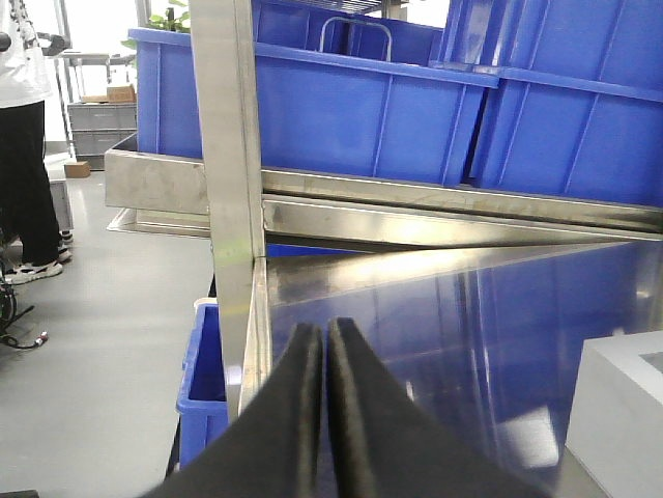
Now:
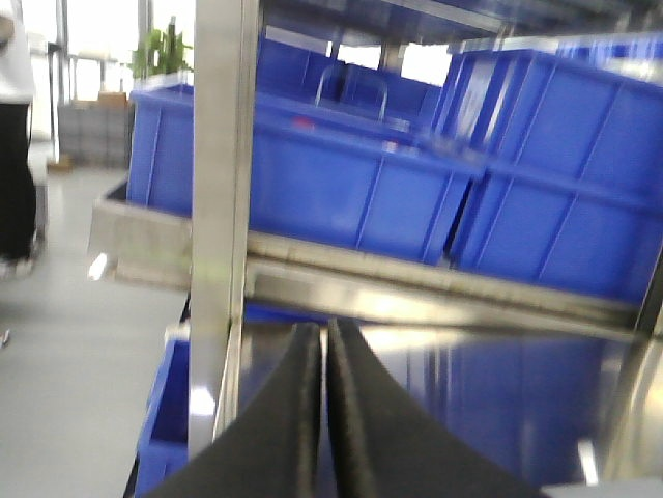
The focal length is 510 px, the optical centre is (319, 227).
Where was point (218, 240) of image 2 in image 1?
[231, 174]
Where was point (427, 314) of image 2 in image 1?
[452, 236]
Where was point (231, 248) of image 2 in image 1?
[246, 183]
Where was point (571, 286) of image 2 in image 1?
[600, 196]
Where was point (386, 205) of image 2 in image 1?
[400, 129]
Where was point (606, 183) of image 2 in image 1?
[627, 80]
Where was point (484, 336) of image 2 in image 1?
[514, 248]
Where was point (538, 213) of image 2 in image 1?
[558, 120]
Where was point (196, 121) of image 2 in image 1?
[195, 50]
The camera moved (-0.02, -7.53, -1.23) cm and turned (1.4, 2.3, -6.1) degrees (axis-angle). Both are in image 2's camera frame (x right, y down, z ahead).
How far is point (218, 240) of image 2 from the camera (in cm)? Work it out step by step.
In image 1: (231, 174)
Lens distortion: small
Without the rotation = (231, 174) rotated by (-1.4, -2.3, 6.1) degrees = (216, 176)
Parallax in y = 176 − 240 = -64 px
Pixels from centre = 176 − 227 = -51 px
Depth = (focal length × move down − pixels from centre × move ahead) ÷ parallax = (510 × (-7.53) − (-51) × (-1.23)) ÷ (-64) = (-3840.3 − 62.73) ÷ (-64) = -3903.03 ÷ (-64) = 61.0 cm
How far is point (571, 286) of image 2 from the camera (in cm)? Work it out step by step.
In image 1: (600, 196)
Lens distortion: small
Without the rotation = (600, 196) rotated by (-1.4, -2.3, 6.1) degrees = (575, 237)
Parallax in y = 237 − 286 = -49 px
Pixels from centre = 237 − 227 = 10 px
Depth = (focal length × move down − pixels from centre × move ahead) ÷ parallax = (510 × (-7.53) − 10 × (-1.23)) ÷ (-49) = (-3840.3 − (-12.3)) ÷ (-49) = -3828 ÷ (-49) = 78.1 cm
